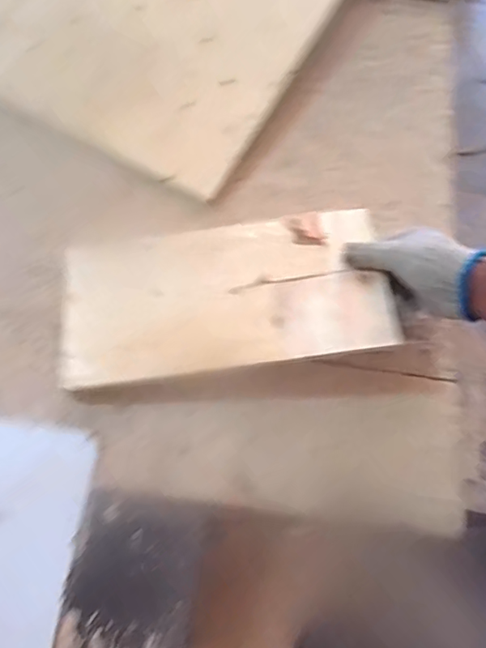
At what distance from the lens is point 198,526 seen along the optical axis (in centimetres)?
49.1

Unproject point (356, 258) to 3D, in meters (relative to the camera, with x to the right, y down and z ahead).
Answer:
(0.118, -0.067, 0.522)

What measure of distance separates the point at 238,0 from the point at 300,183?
11.57 inches

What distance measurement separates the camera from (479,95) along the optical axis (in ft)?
5.618

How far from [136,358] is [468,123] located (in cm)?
162.1

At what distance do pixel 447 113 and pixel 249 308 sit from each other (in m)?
0.427

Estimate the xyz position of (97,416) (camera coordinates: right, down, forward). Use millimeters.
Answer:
(-149, 95, 517)

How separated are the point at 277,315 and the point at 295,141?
0.885 ft

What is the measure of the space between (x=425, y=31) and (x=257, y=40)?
0.835ft

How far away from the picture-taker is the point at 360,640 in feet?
3.703

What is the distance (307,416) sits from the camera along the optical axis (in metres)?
0.520

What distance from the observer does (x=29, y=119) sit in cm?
64.1

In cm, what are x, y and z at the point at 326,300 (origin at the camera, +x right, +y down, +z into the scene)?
(8.6, -2.5, 52.1)

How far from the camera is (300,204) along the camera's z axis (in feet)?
2.117

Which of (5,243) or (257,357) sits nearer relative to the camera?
(257,357)

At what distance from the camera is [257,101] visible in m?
0.665

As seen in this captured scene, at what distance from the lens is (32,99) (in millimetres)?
645

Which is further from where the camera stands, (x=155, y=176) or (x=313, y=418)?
(x=155, y=176)

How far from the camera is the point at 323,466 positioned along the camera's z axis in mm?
511

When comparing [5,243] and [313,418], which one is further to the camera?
[5,243]

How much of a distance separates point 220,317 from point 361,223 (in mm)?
184
